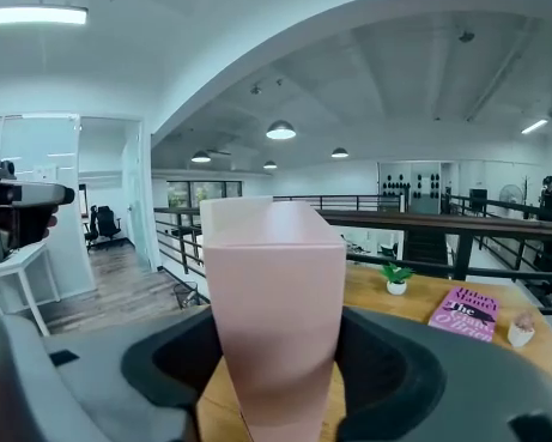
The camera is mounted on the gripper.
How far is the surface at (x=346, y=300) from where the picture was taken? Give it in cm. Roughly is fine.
52 centimetres.
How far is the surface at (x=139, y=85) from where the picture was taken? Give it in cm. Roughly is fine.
197 centimetres.
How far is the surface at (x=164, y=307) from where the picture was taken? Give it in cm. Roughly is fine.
167 centimetres.
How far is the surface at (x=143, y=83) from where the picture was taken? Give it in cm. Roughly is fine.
200 centimetres.
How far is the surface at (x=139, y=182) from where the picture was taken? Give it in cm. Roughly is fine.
231 centimetres.
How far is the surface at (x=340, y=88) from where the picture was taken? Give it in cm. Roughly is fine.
340 centimetres.
